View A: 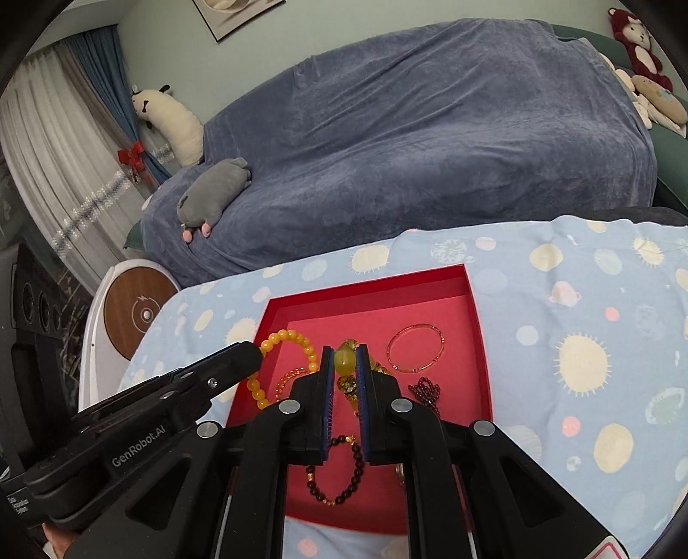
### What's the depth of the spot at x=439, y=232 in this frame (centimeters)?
38.3

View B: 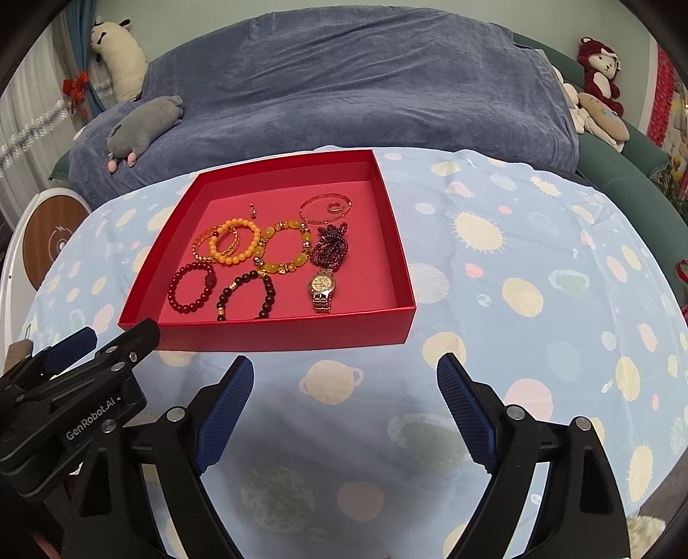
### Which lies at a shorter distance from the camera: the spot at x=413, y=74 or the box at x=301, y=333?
box at x=301, y=333

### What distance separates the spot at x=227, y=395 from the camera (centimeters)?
8.1

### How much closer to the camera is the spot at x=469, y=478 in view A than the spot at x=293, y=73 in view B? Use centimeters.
81.3

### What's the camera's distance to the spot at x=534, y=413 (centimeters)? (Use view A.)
16.9

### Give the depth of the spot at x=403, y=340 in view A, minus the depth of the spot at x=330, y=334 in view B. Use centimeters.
9.8

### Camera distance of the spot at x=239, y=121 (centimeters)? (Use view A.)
120.1

